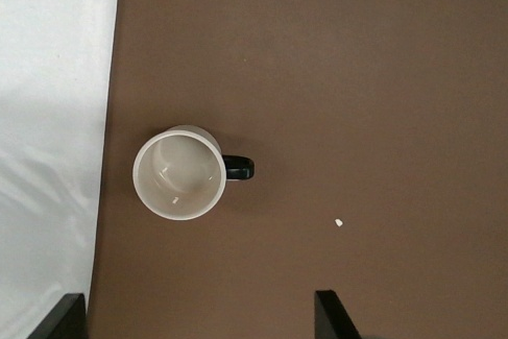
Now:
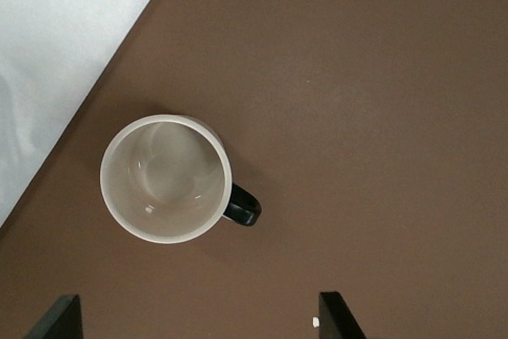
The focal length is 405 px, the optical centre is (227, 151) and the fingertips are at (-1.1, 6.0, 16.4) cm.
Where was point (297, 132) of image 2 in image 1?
[256, 99]
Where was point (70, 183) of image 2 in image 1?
[122, 209]
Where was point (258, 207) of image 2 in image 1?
[250, 162]
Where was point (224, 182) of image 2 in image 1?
[217, 159]
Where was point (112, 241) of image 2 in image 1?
[166, 232]
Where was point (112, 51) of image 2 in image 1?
[104, 109]
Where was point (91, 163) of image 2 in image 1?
[129, 189]
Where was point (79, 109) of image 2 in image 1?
[103, 158]
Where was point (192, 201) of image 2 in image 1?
[208, 182]
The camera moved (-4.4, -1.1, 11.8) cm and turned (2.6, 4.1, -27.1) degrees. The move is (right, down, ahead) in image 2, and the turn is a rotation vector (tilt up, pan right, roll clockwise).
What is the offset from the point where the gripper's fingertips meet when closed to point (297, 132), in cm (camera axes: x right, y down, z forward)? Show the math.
In image 1: (256, 99)
Lens distortion: small
Without the rotation = (256, 99) rotated by (-2.6, -4.1, 27.1) degrees = (244, 129)
Parallax in x = 244 - 297 = -53 px
Pixels from centre = 244 - 227 = 17 px
Depth = (focal length × move right - pixels from centre × move ahead) / parallax = (405 × (-4.4) - 17 × 11.8) / (-53) = (-1782 - 200.6) / (-53) = -1982.6 / (-53) = 37.4 cm
Right of the camera = (x - centre x) × depth / focal length = (297 - 227) × 37.4 / 405 = 6.5 cm
Down from the camera = (y - centre y) × depth / focal length = (132 - 151) × 37.4 / 405 = -1.8 cm
From the fingertips = (right, down, depth) - fingertips = (6.5, -1.8, 37.4) - (-1.1, 6.0, 16.4) = (7.6, -7.8, 21.0) cm
Between the fingers? no
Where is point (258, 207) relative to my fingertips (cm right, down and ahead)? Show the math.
In image 1: (250, 162)
Lens distortion: small
Without the rotation = (250, 162) rotated by (-2.6, -4.1, 27.1) degrees = (210, 182)
Parallax in x = 210 - 258 = -48 px
Pixels from centre = 210 - 227 = -17 px
Depth = (focal length × move right - pixels from centre × move ahead) / parallax = (405 × (-4.4) - (-17) × 11.8) / (-48) = (-1782 - (-200.6)) / (-48) = -1581.4 / (-48) = 32.9 cm
Right of the camera = (x - centre x) × depth / focal length = (258 - 227) × 32.9 / 405 = 2.5 cm
Down from the camera = (y - centre y) × depth / focal length = (207 - 151) × 32.9 / 405 = 4.5 cm
From the fingertips = (right, down, depth) - fingertips = (2.5, 4.5, 32.9) - (-1.1, 6.0, 16.4) = (3.6, -1.5, 16.5) cm
Between the fingers? no
